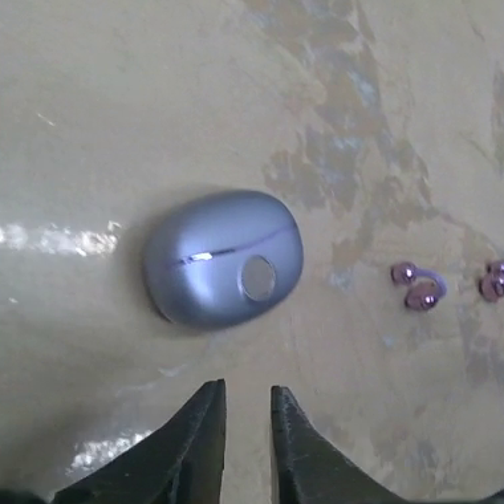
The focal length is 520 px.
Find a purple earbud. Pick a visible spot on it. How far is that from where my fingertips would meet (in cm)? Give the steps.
Where the fingertips would meet: at (246, 397), depth: about 14.8 cm
Purple earbud: at (427, 287), depth: about 27.8 cm
Ahead = object depth - fingertip depth = 27.8 - 14.8 = 13.0 cm
Right of the fingertips: about 9.0 cm
Down from the fingertips: about -3.8 cm
Straight-line distance = sqrt(ahead^2 + right^2 + down^2) = sqrt(13.0^2 + 9.0^2 + (-3.8)^2) = 16.3 cm
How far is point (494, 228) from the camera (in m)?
0.35
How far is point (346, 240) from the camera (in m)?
0.25
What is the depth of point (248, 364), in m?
0.21
